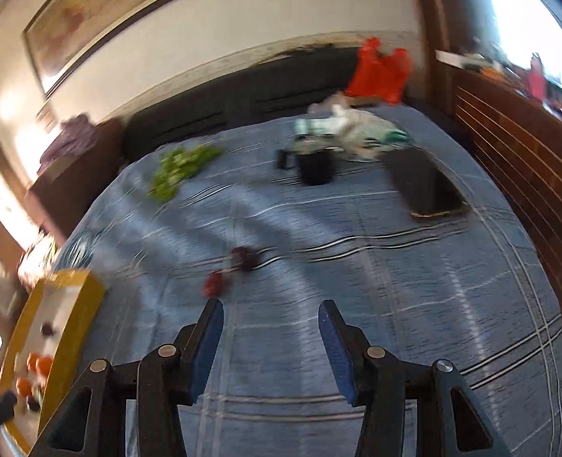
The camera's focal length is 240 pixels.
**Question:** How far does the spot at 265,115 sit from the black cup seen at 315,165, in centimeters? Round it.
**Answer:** About 113 cm.

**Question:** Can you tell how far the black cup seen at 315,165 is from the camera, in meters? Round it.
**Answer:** Somewhere near 0.32 m.

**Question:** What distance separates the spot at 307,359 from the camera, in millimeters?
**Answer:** It's roughly 174 mm from the lens.

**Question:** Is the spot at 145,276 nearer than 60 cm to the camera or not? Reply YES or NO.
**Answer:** YES

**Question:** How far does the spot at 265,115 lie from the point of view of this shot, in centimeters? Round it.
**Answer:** I'd estimate 129 cm.

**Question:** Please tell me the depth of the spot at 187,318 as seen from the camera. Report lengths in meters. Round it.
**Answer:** The spot at 187,318 sits about 0.23 m away.

